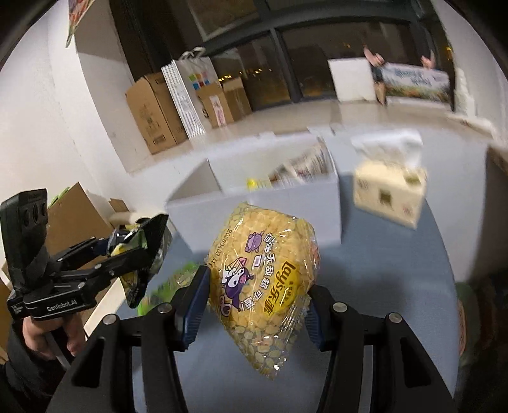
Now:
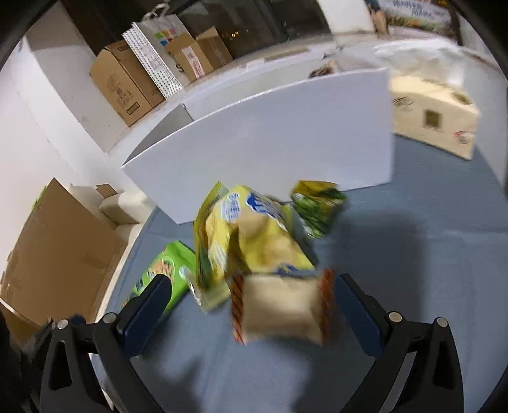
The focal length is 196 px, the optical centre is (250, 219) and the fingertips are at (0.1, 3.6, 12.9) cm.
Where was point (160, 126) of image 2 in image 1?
[191, 178]
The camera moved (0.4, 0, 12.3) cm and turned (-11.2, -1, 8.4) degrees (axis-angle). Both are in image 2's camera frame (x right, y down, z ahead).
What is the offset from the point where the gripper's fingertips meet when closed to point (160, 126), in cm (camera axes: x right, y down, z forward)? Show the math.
Match in image 1: (191, 178)
Lens distortion: too large to triangulate
Depth ≈ 26.2 cm
Right of the camera ≈ -14.2 cm
Down from the camera ≈ -14.8 cm
From the fingertips = (right, down, depth) - fingertips = (-14.2, -14.8, 26.2) - (0.1, 3.6, 12.9) = (-14.3, -18.4, 13.3) cm
Would the fingertips close on that exact spot? no
